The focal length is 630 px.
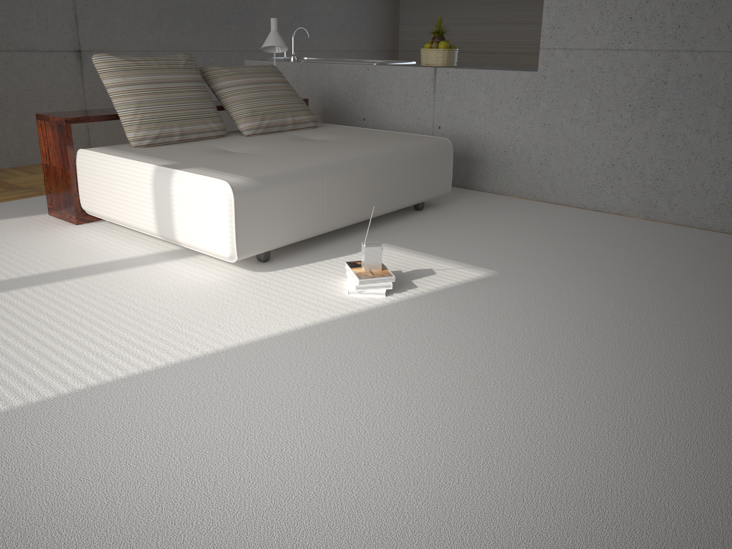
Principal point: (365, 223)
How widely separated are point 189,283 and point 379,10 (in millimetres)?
7734

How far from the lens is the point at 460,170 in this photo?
552 cm

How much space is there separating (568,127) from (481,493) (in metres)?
3.63

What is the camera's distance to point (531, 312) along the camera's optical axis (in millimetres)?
2976

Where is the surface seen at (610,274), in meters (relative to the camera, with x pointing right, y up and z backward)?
(1.34, -0.28, -3.47)

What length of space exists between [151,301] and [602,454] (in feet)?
6.88

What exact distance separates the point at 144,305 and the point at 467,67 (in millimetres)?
3674

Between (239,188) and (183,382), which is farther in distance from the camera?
(239,188)

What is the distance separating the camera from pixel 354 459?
190 centimetres

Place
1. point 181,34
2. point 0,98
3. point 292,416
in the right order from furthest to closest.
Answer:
point 181,34
point 0,98
point 292,416

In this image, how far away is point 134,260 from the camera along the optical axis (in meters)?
3.59

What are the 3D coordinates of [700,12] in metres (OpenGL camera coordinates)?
(2.19, 1.38, -4.12)

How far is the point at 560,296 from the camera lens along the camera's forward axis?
3.17 meters

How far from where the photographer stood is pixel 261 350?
8.41 ft

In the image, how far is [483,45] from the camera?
957 cm

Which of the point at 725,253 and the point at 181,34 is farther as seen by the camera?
the point at 181,34

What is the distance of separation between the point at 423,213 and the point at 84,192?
92.1 inches

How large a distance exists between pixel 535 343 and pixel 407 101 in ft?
11.4

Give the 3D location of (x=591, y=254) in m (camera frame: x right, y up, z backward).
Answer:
(1.36, -0.18, -3.82)

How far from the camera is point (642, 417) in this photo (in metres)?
2.14

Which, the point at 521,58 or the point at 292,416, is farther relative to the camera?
the point at 521,58

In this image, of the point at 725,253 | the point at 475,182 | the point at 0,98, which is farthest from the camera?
the point at 0,98

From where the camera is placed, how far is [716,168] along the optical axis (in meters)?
4.25
